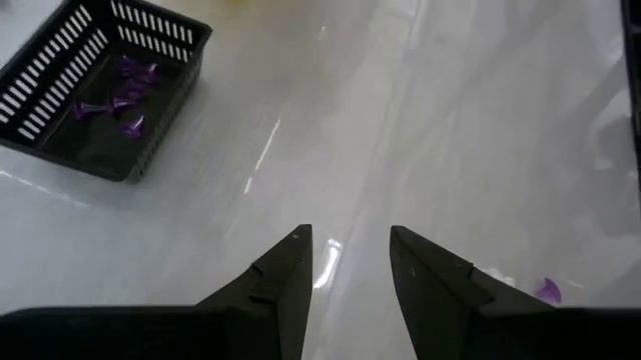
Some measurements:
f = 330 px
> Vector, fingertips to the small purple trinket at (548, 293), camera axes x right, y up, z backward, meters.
(0.210, -0.089, -0.205)
